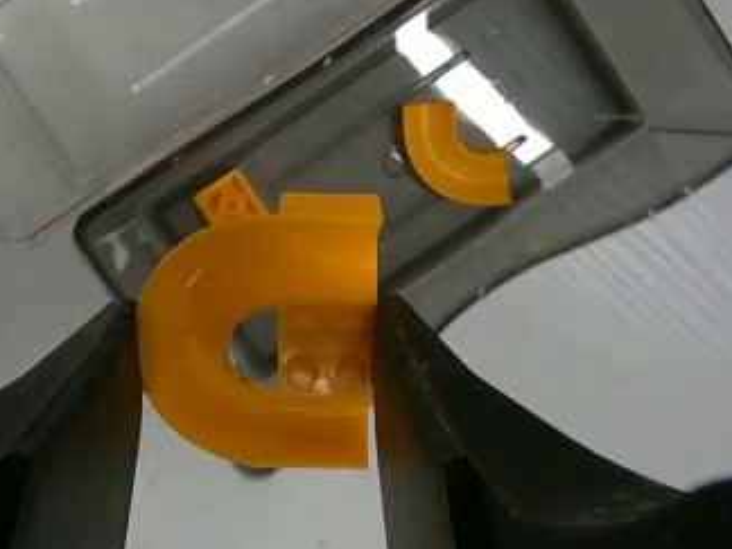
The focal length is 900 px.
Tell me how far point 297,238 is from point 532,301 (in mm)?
167

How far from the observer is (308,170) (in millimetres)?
279

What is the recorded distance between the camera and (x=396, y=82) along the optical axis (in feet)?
0.910

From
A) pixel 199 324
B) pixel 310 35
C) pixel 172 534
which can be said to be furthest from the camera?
pixel 172 534

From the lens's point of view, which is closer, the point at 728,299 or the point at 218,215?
the point at 218,215

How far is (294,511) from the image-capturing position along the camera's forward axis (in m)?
0.299

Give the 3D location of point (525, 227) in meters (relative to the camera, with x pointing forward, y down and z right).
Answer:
(0.275, -0.015, 0.048)

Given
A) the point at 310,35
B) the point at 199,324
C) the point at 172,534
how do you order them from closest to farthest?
the point at 199,324 < the point at 310,35 < the point at 172,534

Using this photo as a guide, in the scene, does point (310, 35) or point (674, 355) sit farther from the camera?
point (674, 355)

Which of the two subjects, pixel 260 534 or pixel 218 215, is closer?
pixel 218 215

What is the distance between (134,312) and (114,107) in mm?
154

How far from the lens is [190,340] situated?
0.448 feet

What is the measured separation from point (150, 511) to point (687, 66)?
0.212 m

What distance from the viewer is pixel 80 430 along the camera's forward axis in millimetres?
94

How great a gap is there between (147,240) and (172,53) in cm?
5.9

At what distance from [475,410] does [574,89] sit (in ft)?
0.678

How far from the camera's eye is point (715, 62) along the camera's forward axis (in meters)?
0.224

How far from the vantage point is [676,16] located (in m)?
0.229

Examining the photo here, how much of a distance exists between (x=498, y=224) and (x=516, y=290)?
0.074ft

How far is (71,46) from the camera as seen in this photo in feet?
0.872

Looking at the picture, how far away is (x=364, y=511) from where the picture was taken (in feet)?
0.990

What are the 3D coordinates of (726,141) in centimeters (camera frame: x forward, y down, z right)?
(22.1, -3.3, 8.7)

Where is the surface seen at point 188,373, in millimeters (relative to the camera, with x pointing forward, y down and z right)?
(136, 15, -27)
